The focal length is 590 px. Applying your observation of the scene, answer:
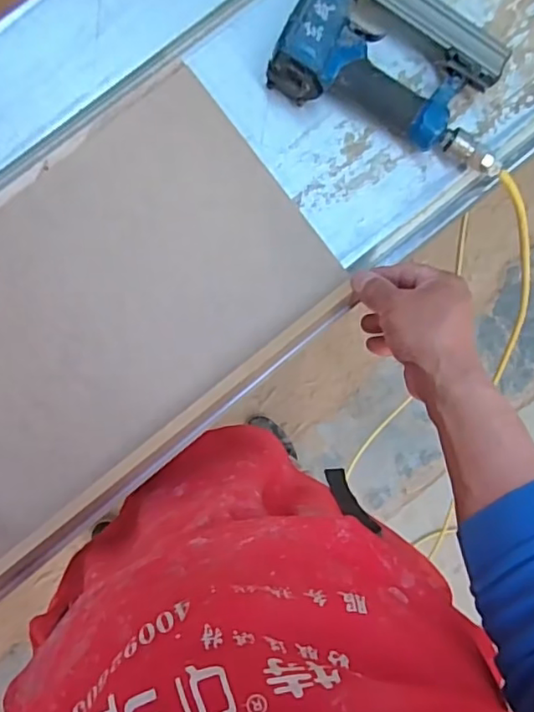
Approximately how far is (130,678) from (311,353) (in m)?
1.240

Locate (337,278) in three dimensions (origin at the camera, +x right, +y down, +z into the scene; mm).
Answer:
(68, -71, 589)

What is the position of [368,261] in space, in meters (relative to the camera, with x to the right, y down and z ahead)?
(0.103, -0.091, 0.622)

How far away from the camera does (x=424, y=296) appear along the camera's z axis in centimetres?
49.1

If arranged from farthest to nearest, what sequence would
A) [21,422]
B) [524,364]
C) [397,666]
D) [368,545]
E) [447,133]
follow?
[524,364] > [447,133] > [21,422] > [368,545] > [397,666]

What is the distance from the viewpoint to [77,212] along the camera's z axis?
1.824 feet

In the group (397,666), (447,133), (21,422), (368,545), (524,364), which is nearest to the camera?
(397,666)

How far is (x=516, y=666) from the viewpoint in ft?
1.170

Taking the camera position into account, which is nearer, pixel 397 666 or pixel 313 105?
pixel 397 666

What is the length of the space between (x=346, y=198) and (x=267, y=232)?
0.300ft

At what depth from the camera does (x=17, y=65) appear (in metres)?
0.576

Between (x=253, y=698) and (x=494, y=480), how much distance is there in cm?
24.5

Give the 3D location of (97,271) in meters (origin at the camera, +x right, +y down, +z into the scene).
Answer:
(-0.154, -0.073, 0.553)

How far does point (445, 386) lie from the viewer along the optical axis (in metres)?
0.456

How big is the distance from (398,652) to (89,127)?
1.687 ft

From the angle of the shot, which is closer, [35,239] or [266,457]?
[35,239]

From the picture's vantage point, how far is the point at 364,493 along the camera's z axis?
4.839 ft

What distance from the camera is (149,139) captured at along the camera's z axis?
57.2cm

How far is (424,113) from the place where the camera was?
0.592 meters

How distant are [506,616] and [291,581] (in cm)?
15.4

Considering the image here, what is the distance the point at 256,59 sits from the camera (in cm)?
61.2

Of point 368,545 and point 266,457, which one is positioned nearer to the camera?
point 368,545

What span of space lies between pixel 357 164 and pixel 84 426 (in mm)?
366
